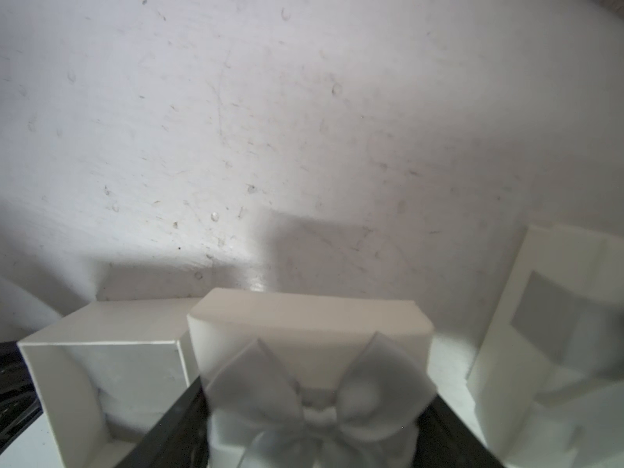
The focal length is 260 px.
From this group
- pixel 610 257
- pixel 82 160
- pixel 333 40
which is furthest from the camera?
pixel 82 160

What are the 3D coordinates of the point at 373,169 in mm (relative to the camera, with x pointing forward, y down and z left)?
(103, -24, -24)

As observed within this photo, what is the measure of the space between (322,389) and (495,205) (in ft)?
0.291

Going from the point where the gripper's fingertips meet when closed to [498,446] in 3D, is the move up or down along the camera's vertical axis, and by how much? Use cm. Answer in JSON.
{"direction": "down", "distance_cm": 1.9}

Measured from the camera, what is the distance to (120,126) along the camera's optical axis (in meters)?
0.111

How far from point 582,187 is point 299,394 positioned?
0.119m

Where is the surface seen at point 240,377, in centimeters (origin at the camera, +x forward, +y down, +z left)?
(7.4, 3.8, 2.0)

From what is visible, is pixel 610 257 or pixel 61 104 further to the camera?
pixel 61 104

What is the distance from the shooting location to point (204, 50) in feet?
0.330

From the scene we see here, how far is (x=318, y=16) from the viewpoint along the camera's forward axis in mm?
93

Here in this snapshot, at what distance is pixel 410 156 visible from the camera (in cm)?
10.1

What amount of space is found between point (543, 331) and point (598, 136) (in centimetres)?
6.7

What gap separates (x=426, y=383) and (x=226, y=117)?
109 millimetres

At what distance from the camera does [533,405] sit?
0.272ft

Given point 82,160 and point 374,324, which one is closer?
point 374,324

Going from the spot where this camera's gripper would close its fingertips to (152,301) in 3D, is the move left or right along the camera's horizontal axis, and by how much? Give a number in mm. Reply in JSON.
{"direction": "left", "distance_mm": 77}

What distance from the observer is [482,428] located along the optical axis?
102mm

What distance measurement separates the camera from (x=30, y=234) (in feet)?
0.427

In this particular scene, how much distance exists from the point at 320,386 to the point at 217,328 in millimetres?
33

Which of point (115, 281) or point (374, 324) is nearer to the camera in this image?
point (374, 324)

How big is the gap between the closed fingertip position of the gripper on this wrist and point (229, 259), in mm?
59

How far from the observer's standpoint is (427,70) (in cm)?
9.4

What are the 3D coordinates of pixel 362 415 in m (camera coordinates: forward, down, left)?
(0.071, 0.045, -0.013)

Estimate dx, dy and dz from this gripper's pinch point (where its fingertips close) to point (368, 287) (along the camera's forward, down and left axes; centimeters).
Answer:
(1.9, -2.8, -2.5)

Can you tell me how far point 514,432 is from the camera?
0.088 metres

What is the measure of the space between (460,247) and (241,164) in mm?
95

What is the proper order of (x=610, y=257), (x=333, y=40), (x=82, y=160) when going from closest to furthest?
(x=610, y=257)
(x=333, y=40)
(x=82, y=160)
